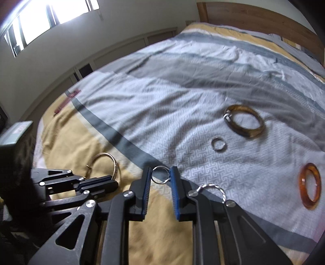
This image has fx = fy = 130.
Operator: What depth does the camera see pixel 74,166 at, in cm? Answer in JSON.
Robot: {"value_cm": 18.9}
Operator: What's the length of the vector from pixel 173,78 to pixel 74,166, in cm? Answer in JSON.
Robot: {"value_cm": 30.4}
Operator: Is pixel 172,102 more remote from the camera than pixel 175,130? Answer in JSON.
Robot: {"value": true}
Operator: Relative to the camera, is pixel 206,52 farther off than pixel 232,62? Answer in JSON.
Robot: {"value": true}
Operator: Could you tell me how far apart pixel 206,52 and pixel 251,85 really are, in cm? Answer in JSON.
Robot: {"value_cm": 32.3}
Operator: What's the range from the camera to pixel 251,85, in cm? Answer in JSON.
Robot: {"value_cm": 22.7}
